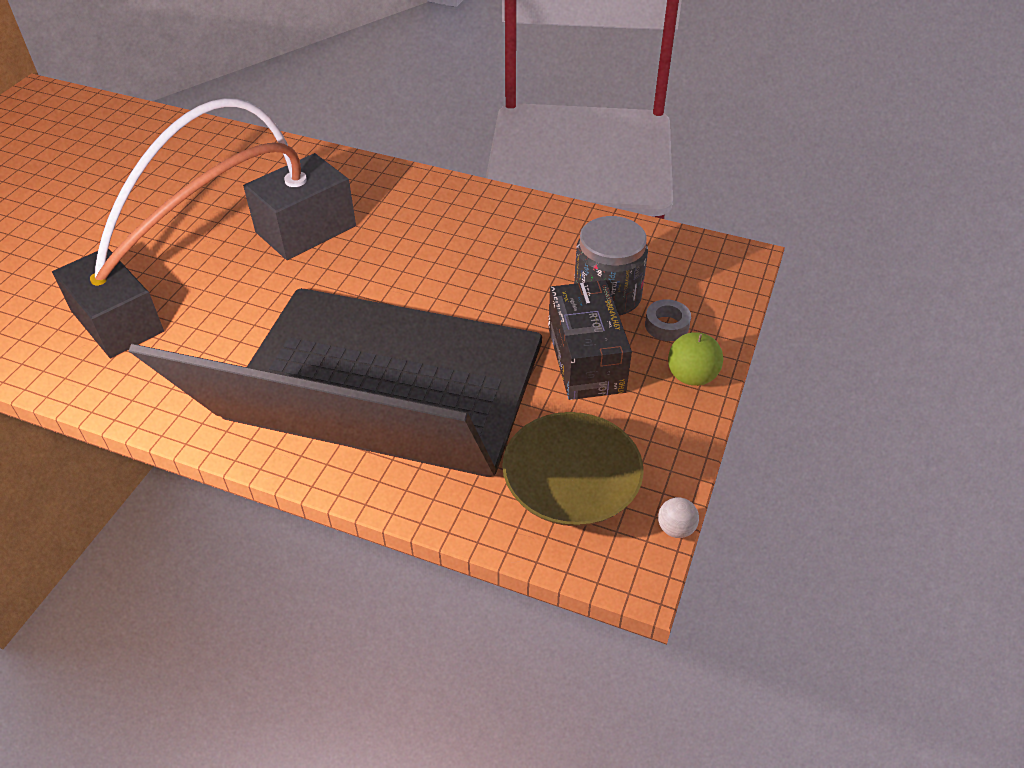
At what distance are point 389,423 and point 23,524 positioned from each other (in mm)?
1302

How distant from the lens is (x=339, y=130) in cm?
313.3

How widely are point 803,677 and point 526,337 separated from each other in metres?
1.107

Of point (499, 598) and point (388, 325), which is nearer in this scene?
point (388, 325)

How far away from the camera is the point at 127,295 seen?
3.479ft

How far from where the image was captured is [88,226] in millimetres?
1257

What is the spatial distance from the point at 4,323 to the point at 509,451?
66.2cm

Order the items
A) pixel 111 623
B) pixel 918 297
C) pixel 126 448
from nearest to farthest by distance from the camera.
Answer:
pixel 126 448
pixel 111 623
pixel 918 297

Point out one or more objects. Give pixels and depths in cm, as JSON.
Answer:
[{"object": "laptop", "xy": [376, 364], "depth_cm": 106.2}, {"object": "bowl", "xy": [572, 468], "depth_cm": 97.1}]

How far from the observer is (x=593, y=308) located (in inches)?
41.09

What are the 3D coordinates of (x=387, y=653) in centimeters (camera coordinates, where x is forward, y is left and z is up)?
(184.3, 25.0, -54.2)

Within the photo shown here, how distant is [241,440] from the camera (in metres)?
1.002

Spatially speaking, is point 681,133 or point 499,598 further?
point 681,133

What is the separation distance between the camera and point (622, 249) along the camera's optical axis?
107.0 cm

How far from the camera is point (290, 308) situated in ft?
3.699

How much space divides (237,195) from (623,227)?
1.867 feet

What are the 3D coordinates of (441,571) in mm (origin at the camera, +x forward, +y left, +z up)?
(1970, 151, -403)

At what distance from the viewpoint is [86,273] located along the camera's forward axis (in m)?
1.087
